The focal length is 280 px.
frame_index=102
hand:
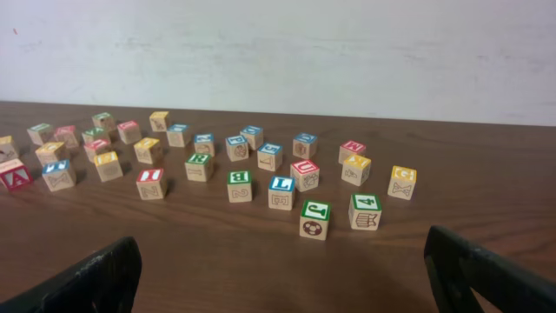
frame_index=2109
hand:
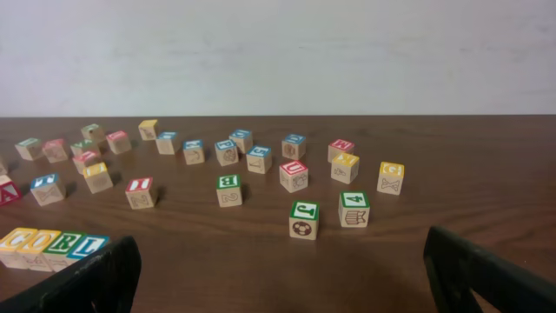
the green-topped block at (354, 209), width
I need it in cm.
3.4
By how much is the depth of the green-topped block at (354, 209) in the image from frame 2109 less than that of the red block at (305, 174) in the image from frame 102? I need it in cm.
6.3
